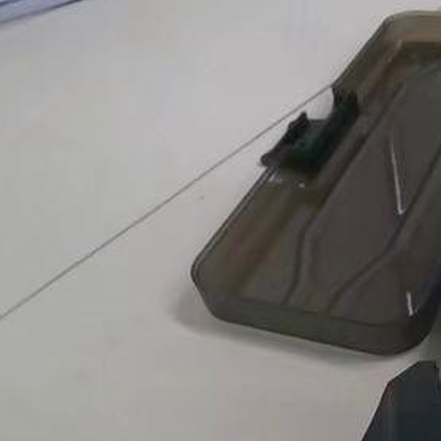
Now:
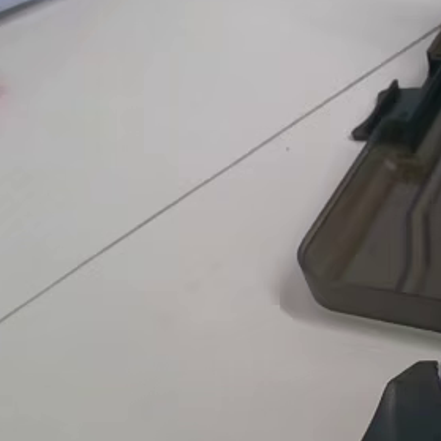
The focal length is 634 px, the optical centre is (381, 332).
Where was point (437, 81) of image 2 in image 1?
[338, 114]
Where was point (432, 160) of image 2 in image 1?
[329, 186]
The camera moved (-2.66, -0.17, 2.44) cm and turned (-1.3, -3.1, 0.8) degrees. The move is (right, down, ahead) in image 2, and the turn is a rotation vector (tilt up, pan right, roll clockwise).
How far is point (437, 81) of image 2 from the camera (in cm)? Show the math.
Same point in image 1: (338, 114)
Lens distortion: small
Without the rotation = (338, 114) rotated by (1.3, 3.1, -0.8) degrees = (369, 99)
Parallax in x = 369 − 437 = -68 px
Pixels from centre = 369 − 381 = -12 px
Depth = (focal length × move right − pixels from centre × move ahead) ÷ parallax = (634 × (-2.66) − (-12) × 2.44) ÷ (-68) = (-1686.44 − (-29.28)) ÷ (-68) = -1657.16 ÷ (-68) = 24.4 cm
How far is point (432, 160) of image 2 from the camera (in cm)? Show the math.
Same point in image 1: (329, 186)
Lens distortion: small
Without the rotation = (329, 186) rotated by (1.3, 3.1, -0.8) degrees = (361, 172)
Parallax in x = 361 − 432 = -71 px
Pixels from centre = 361 − 381 = -20 px
Depth = (focal length × move right − pixels from centre × move ahead) ÷ parallax = (634 × (-2.66) − (-20) × 2.44) ÷ (-71) = (-1686.44 − (-48.8)) ÷ (-71) = -1637.64 ÷ (-71) = 23.1 cm
